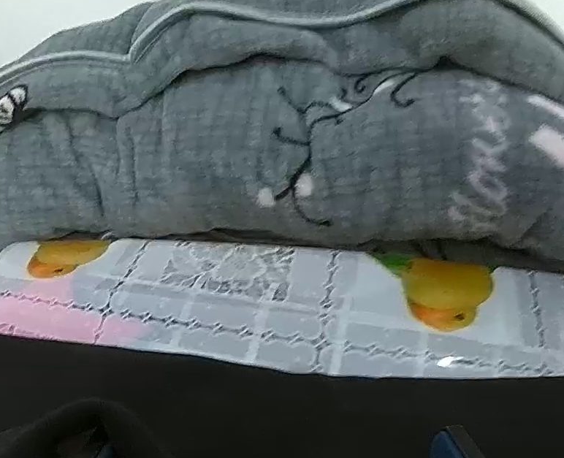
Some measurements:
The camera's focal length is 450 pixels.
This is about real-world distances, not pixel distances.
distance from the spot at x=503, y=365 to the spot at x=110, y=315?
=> 213 mm
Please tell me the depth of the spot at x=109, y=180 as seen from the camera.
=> 327 mm
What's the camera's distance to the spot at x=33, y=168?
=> 315 mm
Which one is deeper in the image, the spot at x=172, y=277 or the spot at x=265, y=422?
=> the spot at x=172, y=277
